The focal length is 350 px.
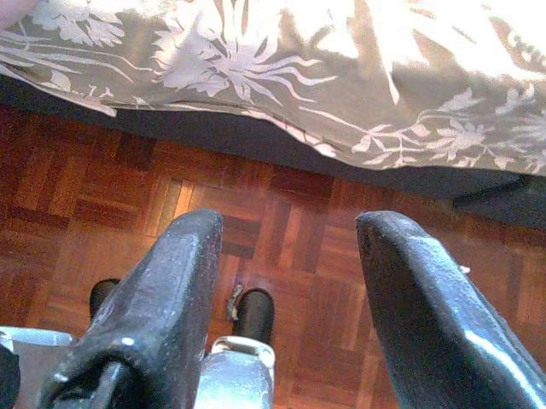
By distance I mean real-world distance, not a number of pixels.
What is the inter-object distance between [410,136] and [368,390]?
1.721 feet

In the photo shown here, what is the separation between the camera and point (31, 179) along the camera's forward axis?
70.2cm

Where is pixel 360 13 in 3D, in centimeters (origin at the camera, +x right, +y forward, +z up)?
(8.5, 31.4, 17.6)

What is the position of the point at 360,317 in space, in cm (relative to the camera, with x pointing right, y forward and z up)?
(18.6, 69.3, -23.6)

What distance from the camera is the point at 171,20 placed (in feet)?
1.071

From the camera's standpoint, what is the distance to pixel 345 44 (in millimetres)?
330

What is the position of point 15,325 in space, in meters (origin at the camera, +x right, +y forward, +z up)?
(-0.493, 0.664, -0.240)

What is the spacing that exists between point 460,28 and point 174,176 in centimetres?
55.7

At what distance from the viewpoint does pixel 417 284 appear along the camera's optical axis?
64mm

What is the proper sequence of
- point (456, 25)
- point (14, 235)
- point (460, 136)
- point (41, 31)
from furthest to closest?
point (14, 235)
point (460, 136)
point (41, 31)
point (456, 25)

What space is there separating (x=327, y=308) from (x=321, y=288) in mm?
41

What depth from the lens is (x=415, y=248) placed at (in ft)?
0.231

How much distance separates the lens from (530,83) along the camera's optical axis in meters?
0.340

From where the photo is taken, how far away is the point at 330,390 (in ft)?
2.217

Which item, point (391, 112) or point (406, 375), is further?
point (391, 112)

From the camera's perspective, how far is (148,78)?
15.93 inches

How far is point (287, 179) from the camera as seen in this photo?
0.721 metres

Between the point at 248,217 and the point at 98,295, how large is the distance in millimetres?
322

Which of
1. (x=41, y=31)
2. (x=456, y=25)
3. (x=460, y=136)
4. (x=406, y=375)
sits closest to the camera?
(x=406, y=375)

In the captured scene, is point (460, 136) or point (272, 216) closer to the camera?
point (460, 136)

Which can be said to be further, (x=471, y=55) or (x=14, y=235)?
(x=14, y=235)

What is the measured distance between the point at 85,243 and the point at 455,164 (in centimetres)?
68.5

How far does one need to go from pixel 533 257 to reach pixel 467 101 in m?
0.562
